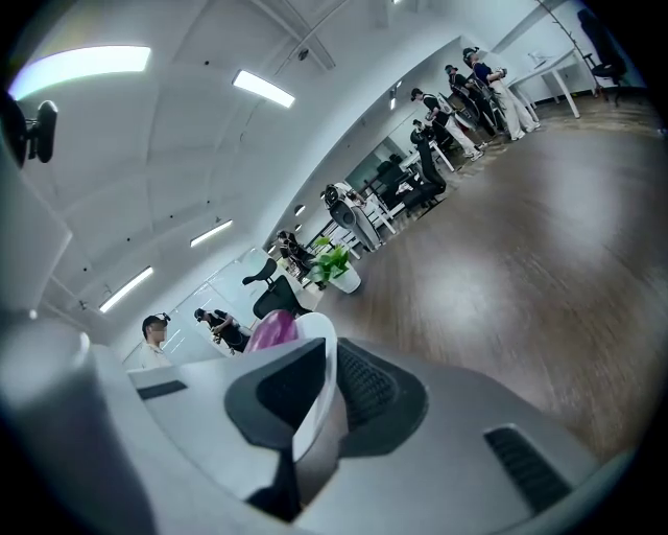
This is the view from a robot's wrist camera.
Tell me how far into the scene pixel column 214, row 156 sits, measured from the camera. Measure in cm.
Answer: 250.6 cm
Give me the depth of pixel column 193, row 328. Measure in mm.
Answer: 2979 mm
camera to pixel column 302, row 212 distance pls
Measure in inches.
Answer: 225.2 in
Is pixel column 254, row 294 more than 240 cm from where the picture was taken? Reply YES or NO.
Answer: YES
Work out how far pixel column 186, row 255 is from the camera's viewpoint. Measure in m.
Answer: 3.583 m
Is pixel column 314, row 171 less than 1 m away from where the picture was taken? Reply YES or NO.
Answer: NO
